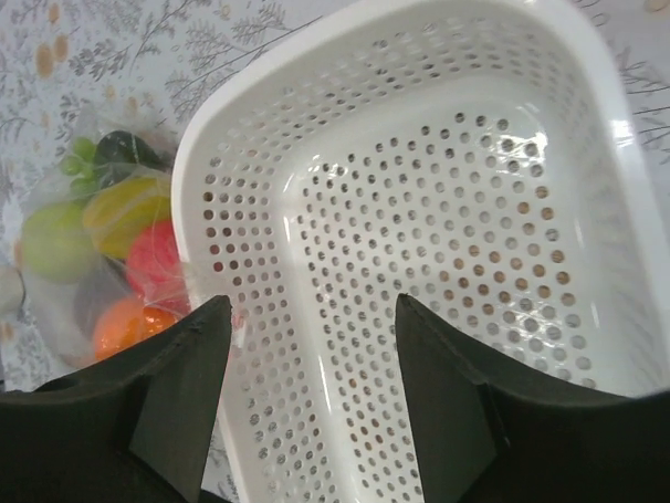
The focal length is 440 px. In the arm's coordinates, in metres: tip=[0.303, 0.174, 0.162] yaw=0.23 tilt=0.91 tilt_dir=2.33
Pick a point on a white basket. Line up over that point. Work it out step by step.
White basket: pixel (432, 146)
Where the gripper would land: (442, 258)
Gap right in the picture ≈ -0.009 m
Gap up in the picture ≈ 0.069 m
Picture right, in the arm's axes = (cos(yaw), sin(yaw)) = (cos(0.23), sin(0.23)) = (0.974, 0.228)
Picture up, in the arm's axes = (-sin(yaw), cos(yaw)) = (-0.228, 0.974)
Move = gap right × picture right + gap up × picture up = -0.009 × (0.974, 0.228) + 0.069 × (-0.228, 0.974) = (-0.024, 0.065) m
Target = tip + move = (0.303, 0.174) + (-0.024, 0.065) = (0.279, 0.239) m
Distance to move = √((-0.024)² + 0.065²) = 0.069 m
Lined up before the move (within 0.02 m)? 0.069 ≥ 0.02, so no
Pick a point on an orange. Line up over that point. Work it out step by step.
Orange: pixel (131, 322)
Where the gripper would land: (442, 258)
Gap right in the picture ≈ -0.197 m
Gap up in the picture ≈ -0.051 m
Picture right, in the arm's axes = (cos(yaw), sin(yaw)) = (cos(0.23), sin(0.23)) = (0.974, 0.228)
Picture up, in the arm's axes = (-sin(yaw), cos(yaw)) = (-0.228, 0.974)
Move = gap right × picture right + gap up × picture up = -0.197 × (0.974, 0.228) + (-0.051) × (-0.228, 0.974) = (-0.180, -0.095) m
Target = tip + move = (0.303, 0.174) + (-0.180, -0.095) = (0.123, 0.079) m
Distance to move = √((-0.180)² + (-0.095)²) = 0.204 m
Lined up before the move (within 0.02 m)? 0.204 ≥ 0.02, so no
